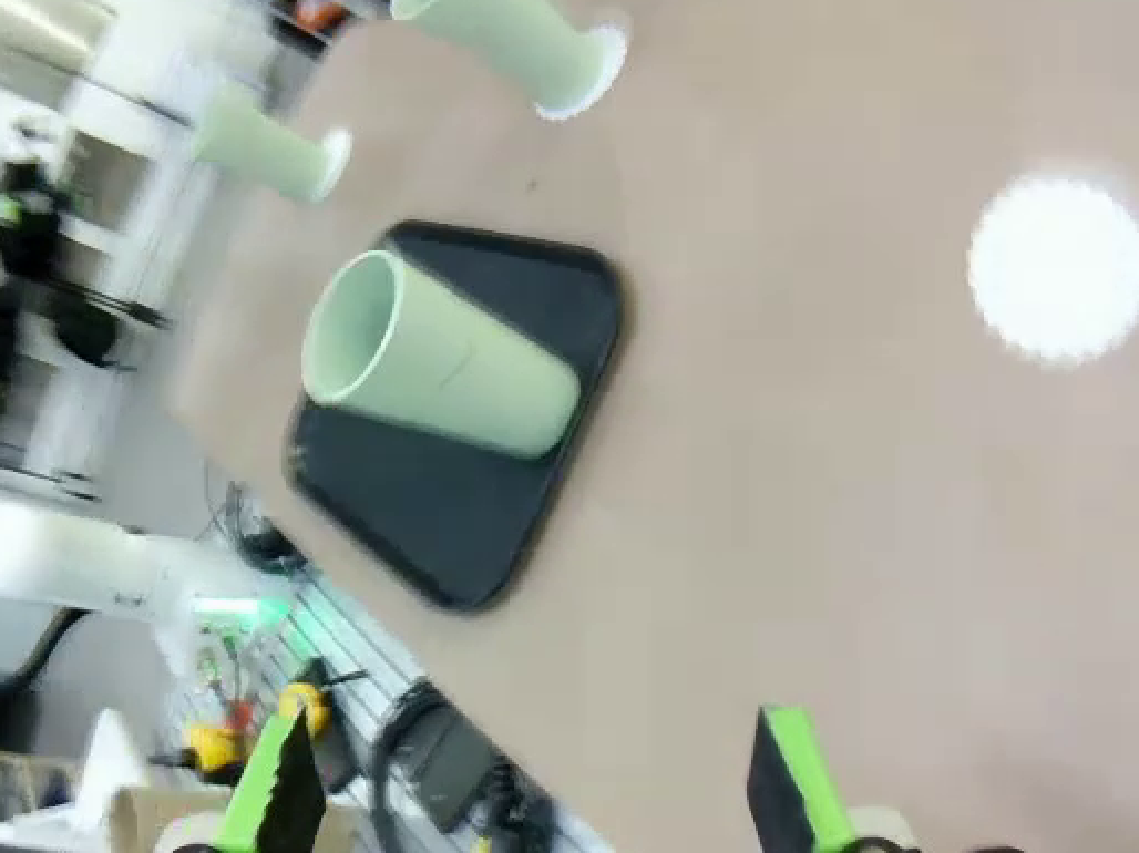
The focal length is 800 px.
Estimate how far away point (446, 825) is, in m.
0.69
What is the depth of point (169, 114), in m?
3.48
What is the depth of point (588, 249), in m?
0.52
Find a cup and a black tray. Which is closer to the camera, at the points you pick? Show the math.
Cup: at (399, 348), depth ≈ 39.8 cm
Black tray: at (448, 512), depth ≈ 57.3 cm
Comparison: 39.8 < 57.3
Closer to the camera: cup
